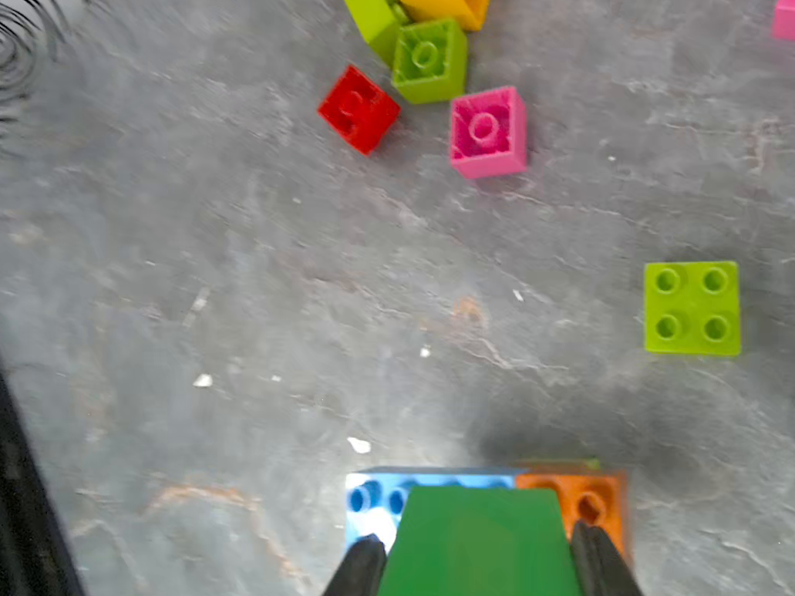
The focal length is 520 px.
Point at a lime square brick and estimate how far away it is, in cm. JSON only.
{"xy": [691, 308], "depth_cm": 18.9}
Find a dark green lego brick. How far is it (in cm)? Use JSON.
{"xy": [482, 571], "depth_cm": 8.3}
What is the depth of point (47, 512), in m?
0.338
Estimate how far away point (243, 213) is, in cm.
32.5
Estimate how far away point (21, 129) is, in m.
0.467
